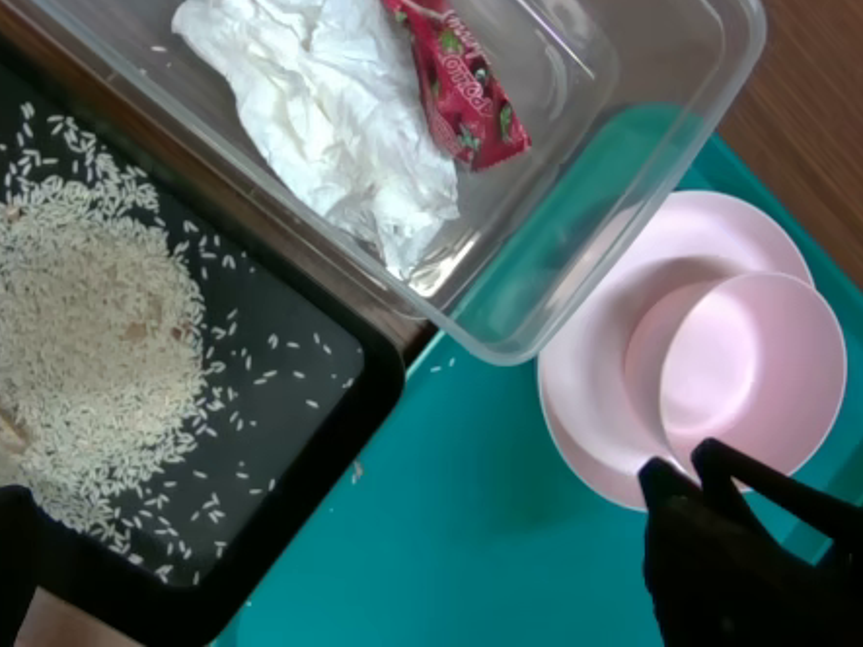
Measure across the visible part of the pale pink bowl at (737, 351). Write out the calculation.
True span ~ 12.3 cm
Edges: (624, 366), (844, 375)
Apparent span = sqrt((844 - 624)**2 + (375 - 366)**2) = 220 px
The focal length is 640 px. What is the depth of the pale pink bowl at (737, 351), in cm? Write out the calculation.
Depth = focal length * true span / apparent span = 640 * 12.3 / 220 = 35.8 cm
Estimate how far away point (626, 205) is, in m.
0.260
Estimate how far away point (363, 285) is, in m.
0.338
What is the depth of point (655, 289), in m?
0.370
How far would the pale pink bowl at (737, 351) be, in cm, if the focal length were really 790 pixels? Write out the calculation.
Depth = focal length * true span / apparent span = 790 * 12.3 / 220 = 44.2 cm
